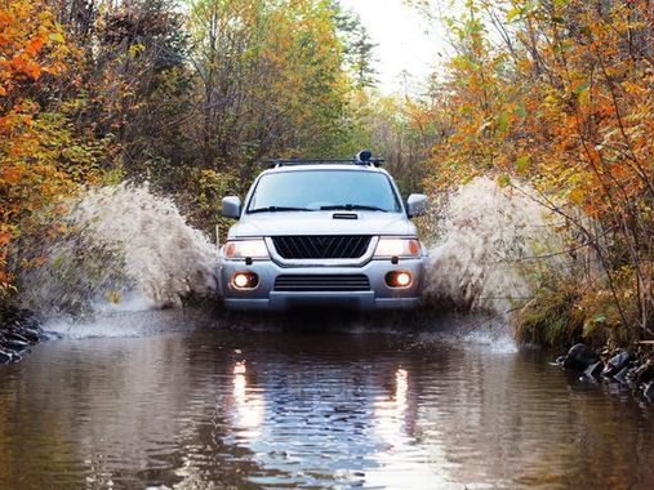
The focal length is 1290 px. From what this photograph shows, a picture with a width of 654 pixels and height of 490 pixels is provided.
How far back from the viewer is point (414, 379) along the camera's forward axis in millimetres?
10161

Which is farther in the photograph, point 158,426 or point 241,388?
point 241,388

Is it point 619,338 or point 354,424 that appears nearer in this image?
point 354,424

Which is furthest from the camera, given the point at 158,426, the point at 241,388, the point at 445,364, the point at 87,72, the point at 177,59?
the point at 177,59

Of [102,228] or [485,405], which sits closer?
[485,405]

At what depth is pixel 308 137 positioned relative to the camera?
140 feet

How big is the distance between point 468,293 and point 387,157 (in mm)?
33370

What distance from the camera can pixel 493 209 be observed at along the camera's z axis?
15178 millimetres

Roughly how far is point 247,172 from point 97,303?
1988 centimetres

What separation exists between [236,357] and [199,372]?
1150 mm

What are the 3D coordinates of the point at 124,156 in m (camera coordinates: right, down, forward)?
(-4.34, -1.90, 27.60)

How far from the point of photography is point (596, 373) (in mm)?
10555

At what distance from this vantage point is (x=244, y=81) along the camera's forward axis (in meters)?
35.9

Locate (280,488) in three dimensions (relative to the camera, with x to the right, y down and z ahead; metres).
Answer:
(-0.21, 1.09, 5.79)

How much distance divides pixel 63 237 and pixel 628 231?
6.91m

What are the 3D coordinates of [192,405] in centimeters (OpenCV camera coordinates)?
(-90, 108, 863)

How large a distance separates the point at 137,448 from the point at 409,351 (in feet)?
19.2

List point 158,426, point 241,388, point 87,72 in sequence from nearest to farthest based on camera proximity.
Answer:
point 158,426
point 241,388
point 87,72

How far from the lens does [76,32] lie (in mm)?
24218

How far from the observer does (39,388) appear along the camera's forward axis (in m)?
9.54

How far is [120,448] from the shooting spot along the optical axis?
690 centimetres

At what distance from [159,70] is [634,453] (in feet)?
82.9

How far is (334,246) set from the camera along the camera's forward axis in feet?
46.2
